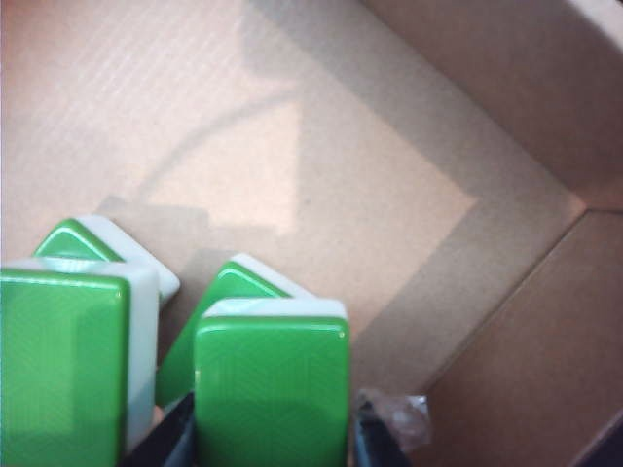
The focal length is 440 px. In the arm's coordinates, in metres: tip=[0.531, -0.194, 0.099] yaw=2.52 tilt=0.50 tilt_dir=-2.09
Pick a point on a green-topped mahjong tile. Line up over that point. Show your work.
Green-topped mahjong tile: pixel (274, 380)
Spot straight below the gripper: (276, 411)
Offset right in the picture: about 0.000 m
Offset up in the picture: about 0.009 m
Picture right, in the arm's axes = (cos(yaw), sin(yaw)) = (cos(2.52), sin(2.52)) = (-0.813, 0.582)
Picture up, in the arm's axes = (-sin(yaw), cos(yaw)) = (-0.582, -0.813)
Move = offset right * picture right + offset up * picture up = 0.000 * (-0.813, 0.582) + 0.009 * (-0.582, -0.813) = (-0.005, -0.007) m
New position = tip + move = (0.531, -0.194) + (-0.005, -0.007) = (0.526, -0.201) m
Distance to move = sqrt((-0.005)^2 + (-0.007)^2) = 0.009 m
Lined up before the move (within 0.02 m)? 0.009 < 0.02, so yes
